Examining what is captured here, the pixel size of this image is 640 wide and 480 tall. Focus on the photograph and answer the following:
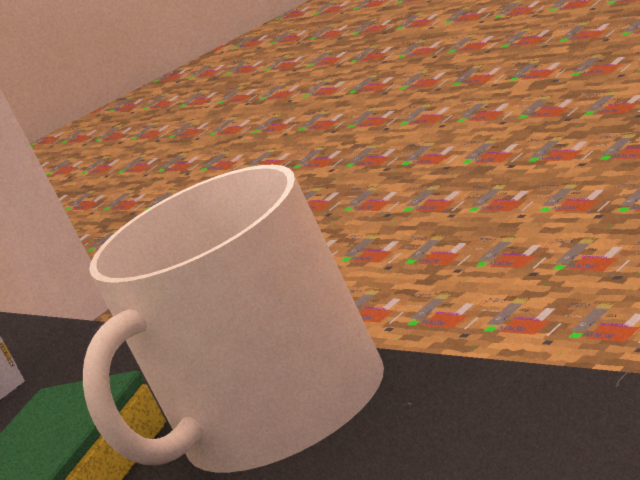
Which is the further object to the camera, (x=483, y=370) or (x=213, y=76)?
(x=213, y=76)

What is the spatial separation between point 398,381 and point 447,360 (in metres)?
0.02

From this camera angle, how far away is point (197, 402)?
0.68m

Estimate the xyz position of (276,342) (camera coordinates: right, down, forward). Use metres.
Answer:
(-0.016, 0.039, 0.664)

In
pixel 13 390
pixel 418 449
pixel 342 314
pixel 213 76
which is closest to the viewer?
pixel 418 449

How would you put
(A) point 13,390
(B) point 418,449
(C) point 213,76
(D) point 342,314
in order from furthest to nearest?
(C) point 213,76
(A) point 13,390
(D) point 342,314
(B) point 418,449

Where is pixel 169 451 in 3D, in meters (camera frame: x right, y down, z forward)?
(-0.057, 0.080, 0.671)

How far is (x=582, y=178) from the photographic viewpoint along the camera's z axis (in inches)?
102.94

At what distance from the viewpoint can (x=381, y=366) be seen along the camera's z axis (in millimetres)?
710

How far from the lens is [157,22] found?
4.28 metres

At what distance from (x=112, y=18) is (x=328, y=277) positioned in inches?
143.24

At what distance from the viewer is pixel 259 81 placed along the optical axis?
152.76 inches

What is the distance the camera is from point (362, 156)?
313.0 cm

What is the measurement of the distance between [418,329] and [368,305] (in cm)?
15.9

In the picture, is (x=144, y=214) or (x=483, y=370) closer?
(x=483, y=370)

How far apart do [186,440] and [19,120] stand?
364.6 cm

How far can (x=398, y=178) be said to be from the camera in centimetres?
295.0

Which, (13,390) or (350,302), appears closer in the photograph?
(350,302)

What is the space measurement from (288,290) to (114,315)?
0.07 meters

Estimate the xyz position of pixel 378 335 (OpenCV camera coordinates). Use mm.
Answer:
(80, 131, 2423)

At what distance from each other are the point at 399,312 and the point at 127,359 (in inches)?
64.41

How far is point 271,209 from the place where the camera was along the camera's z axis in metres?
0.66

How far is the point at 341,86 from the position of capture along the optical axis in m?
3.58
